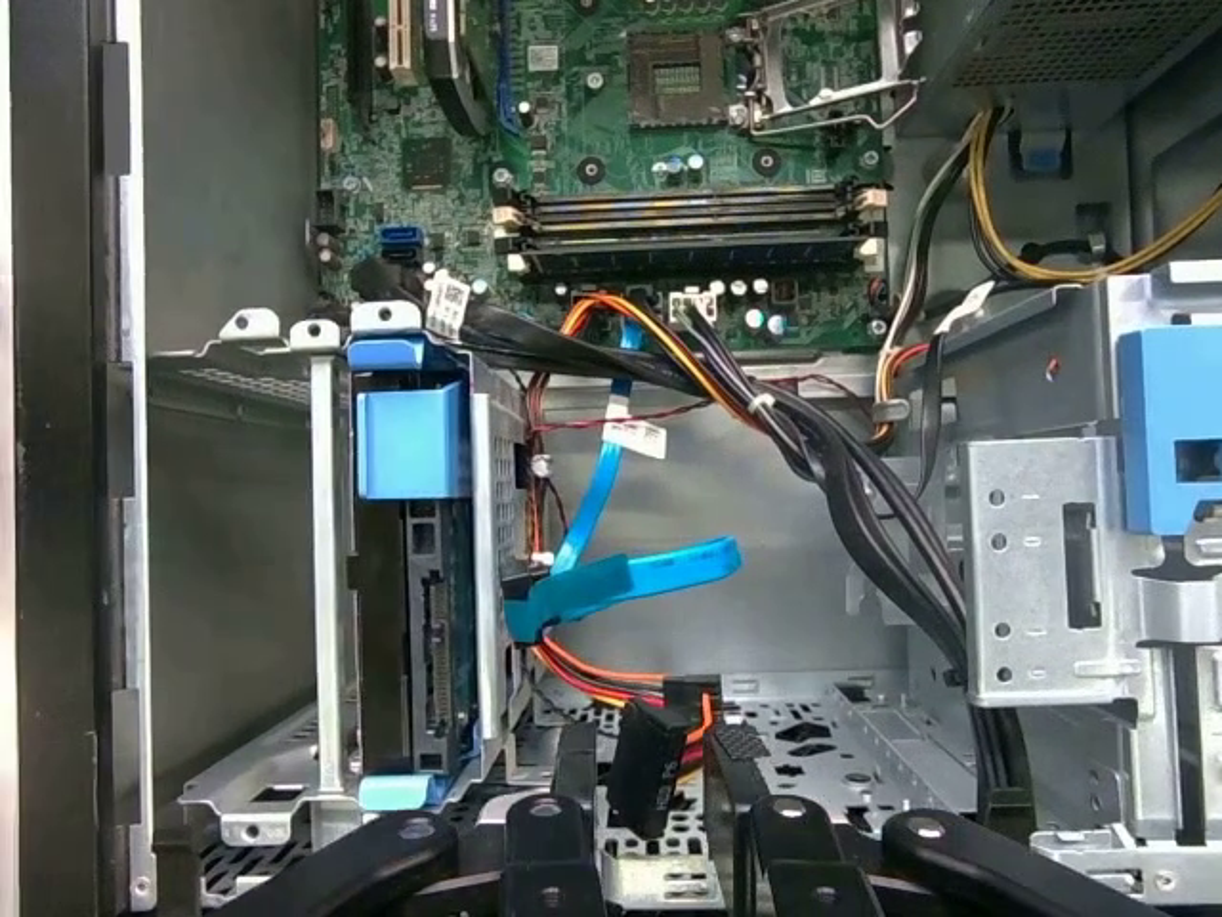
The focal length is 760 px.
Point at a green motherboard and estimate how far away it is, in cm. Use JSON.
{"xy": [613, 94], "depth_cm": 32.5}
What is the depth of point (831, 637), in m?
0.332
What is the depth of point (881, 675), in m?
0.328
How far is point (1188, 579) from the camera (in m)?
0.165
